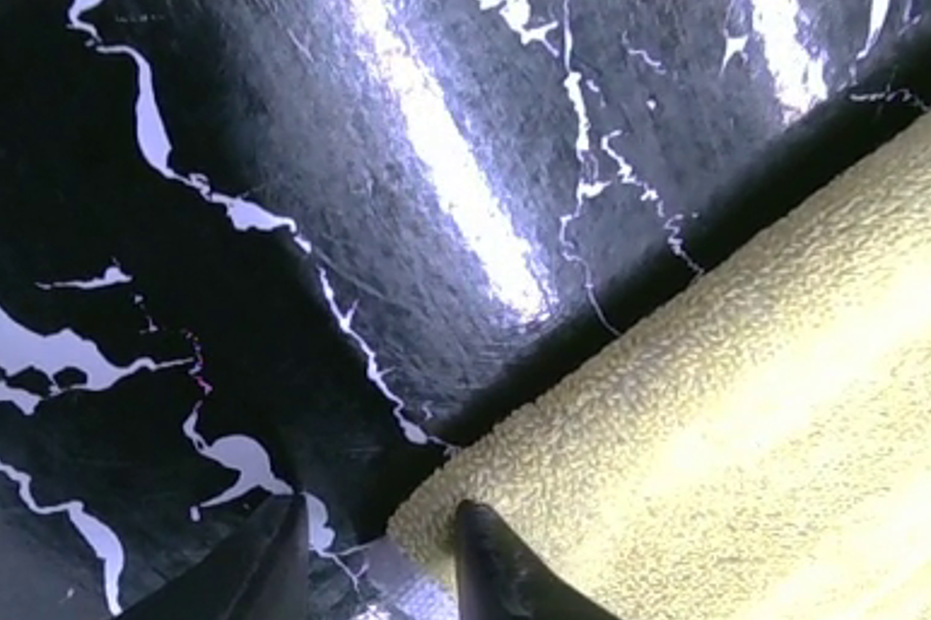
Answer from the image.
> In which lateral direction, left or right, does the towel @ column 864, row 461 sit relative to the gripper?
right
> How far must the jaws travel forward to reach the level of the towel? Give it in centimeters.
1.9
